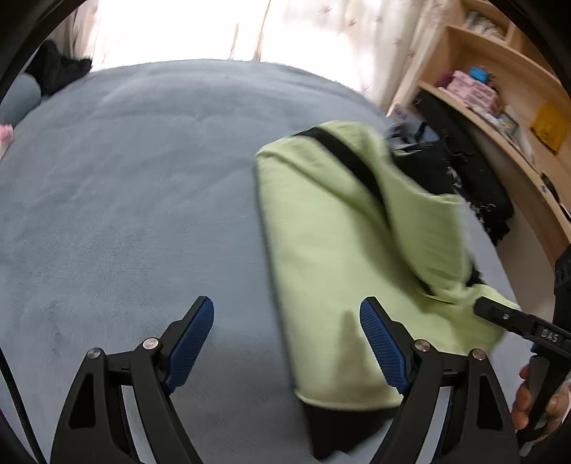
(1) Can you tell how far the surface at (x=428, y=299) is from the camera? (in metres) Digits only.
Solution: 0.168
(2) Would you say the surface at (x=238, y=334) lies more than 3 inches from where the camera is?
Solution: yes
